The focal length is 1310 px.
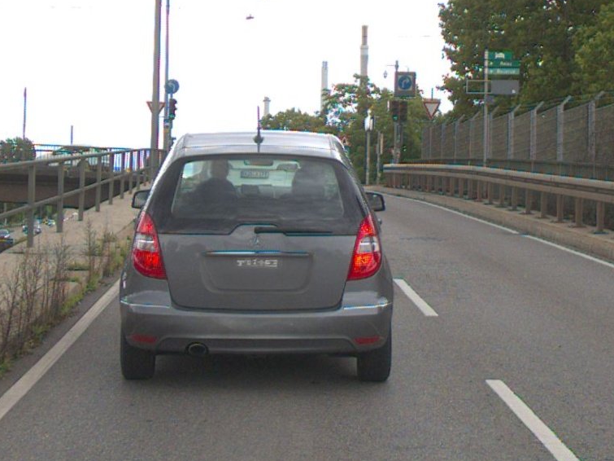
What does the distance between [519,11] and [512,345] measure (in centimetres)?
2786

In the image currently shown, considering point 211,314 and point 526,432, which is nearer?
point 526,432

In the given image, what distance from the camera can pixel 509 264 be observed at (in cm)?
1666

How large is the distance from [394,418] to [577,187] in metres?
15.4

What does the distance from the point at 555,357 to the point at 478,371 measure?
0.85 metres

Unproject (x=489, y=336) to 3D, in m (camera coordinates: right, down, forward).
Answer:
(1.47, 0.81, 10.63)

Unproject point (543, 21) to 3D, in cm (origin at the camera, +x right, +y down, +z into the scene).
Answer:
(741, -622, 4081)

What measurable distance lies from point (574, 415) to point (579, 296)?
5.80 metres

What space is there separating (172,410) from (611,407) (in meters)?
2.60

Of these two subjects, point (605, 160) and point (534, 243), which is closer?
point (534, 243)

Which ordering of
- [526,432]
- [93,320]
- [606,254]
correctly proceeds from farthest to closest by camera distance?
[606,254], [93,320], [526,432]

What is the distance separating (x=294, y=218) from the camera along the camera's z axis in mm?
8277

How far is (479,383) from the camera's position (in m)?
8.56

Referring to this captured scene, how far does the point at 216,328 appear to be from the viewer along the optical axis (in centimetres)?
786

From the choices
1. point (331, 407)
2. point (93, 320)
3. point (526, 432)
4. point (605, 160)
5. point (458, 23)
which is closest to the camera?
point (526, 432)

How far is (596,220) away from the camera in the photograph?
2313 centimetres

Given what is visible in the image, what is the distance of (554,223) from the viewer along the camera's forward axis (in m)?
22.9

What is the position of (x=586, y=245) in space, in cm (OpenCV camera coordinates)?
(412, 21, 1938)

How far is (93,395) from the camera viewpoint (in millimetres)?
7976

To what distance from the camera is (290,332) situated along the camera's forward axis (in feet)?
25.9

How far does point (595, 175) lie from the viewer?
2388 centimetres

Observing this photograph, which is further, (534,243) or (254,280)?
(534,243)

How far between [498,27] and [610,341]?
3348 cm
